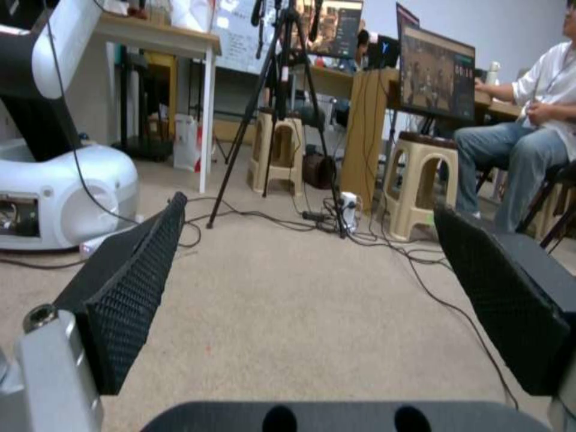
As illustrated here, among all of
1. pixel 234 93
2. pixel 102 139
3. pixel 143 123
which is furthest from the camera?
pixel 234 93

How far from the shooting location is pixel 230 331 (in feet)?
2.63

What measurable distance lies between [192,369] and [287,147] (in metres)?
1.77

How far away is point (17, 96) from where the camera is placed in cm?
89.6

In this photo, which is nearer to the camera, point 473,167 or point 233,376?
point 233,376

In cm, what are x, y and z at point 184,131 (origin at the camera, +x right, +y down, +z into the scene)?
(-79.1, -49.2, 224.2)

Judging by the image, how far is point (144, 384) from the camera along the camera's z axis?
61.8 cm

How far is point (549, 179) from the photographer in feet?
5.16

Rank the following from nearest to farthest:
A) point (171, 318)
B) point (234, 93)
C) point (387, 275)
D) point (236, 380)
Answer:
1. point (236, 380)
2. point (171, 318)
3. point (387, 275)
4. point (234, 93)

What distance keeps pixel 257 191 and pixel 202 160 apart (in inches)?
16.38

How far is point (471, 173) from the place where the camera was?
1.87 m

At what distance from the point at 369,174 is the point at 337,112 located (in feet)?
4.18

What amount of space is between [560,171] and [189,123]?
2348 mm

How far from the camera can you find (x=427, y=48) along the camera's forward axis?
5.388 feet

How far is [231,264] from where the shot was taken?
1125mm

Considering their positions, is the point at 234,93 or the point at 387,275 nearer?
the point at 387,275

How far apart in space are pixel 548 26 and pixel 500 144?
4.03 metres

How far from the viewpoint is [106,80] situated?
7.033 feet

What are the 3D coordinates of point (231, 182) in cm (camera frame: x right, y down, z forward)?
(-41.4, -19.2, 217.8)

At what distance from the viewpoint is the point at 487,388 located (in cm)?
74.9

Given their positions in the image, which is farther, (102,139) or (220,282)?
(102,139)

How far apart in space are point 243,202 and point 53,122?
1003 mm

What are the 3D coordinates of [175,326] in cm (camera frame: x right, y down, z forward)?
(-30.1, 22.2, 78.4)
